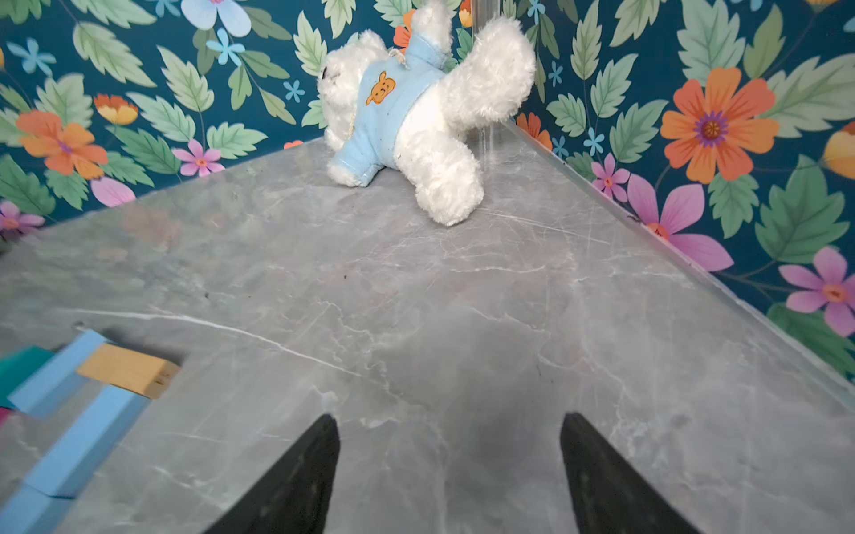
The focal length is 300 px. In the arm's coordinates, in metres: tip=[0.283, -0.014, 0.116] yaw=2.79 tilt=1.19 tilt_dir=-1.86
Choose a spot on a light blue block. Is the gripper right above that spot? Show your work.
Light blue block: at (88, 444)
Going straight down, the gripper lands at: (469, 488)
Gap right in the image: about -0.257 m
Gap up in the image: about 0.021 m
Image right, in the arm's axes = (cos(yaw), sin(yaw)) = (cos(2.79), sin(2.79)) = (-0.939, 0.344)
Image up, in the arm's axes = (-sin(yaw), cos(yaw)) = (-0.344, -0.939)
Move = gap right * image right + gap up * image up = -0.257 * (-0.939, 0.344) + 0.021 * (-0.344, -0.939) = (0.234, -0.108) m
New position = tip + move = (0.283, -0.014) + (0.234, -0.108) = (0.517, -0.122) m
Distance to move = sqrt(0.234^2 + (-0.108)^2) = 0.258 m
Lined up (within 0.02 m)? 0.258 >= 0.02, so no
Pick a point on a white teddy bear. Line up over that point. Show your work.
White teddy bear: at (415, 116)
Going straight down, the gripper lands at: (469, 488)
Gap right in the image: about -0.033 m
Gap up in the image: about 0.295 m
Image right, in the arm's axes = (cos(yaw), sin(yaw)) = (cos(2.79), sin(2.79)) = (-0.939, 0.344)
Image up, in the arm's axes = (-sin(yaw), cos(yaw)) = (-0.344, -0.939)
Move = gap right * image right + gap up * image up = -0.033 * (-0.939, 0.344) + 0.295 * (-0.344, -0.939) = (-0.070, -0.288) m
New position = tip + move = (0.283, -0.014) + (-0.070, -0.288) = (0.213, -0.302) m
Distance to move = sqrt((-0.070)^2 + (-0.288)^2) = 0.296 m
Lined up to begin with (within 0.02 m)? 0.296 >= 0.02, so no
